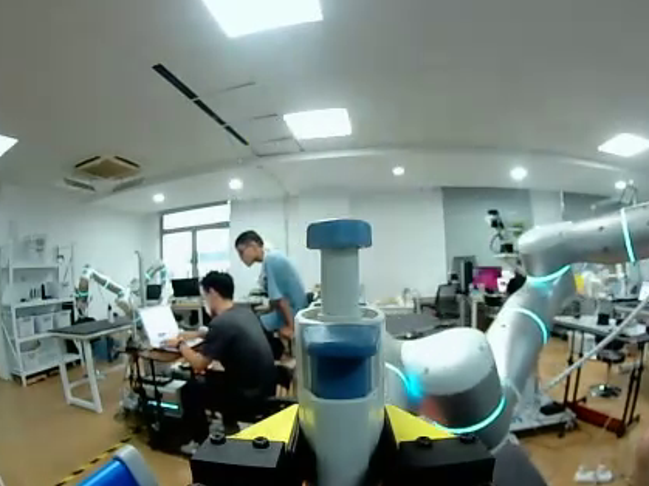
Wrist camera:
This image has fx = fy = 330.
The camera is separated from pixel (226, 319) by 1.69m.
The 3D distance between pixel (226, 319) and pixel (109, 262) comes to 4.36m.
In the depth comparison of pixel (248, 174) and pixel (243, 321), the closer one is pixel (243, 321).
